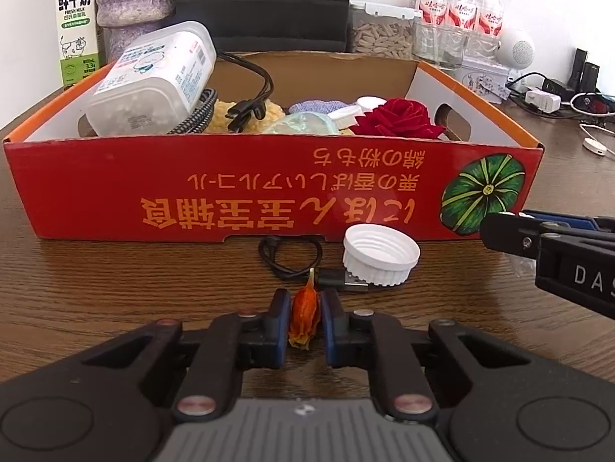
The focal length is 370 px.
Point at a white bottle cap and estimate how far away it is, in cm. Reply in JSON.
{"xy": [381, 255], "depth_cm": 17.8}
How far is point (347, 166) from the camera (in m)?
0.184
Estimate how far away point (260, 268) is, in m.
0.196
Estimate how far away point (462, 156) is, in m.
0.187
